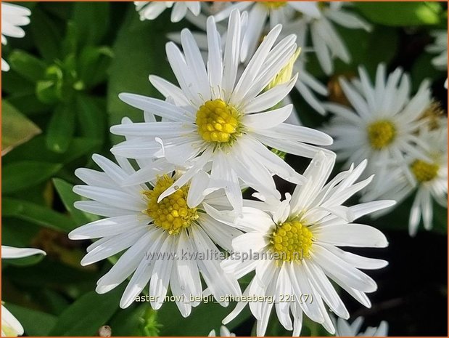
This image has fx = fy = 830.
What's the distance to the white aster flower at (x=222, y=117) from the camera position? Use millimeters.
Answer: 120
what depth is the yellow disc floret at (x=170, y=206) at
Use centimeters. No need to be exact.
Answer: 12
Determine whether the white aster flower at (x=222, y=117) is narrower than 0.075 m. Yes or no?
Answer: yes
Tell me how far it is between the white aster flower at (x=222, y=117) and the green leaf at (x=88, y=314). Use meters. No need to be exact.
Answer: 0.04
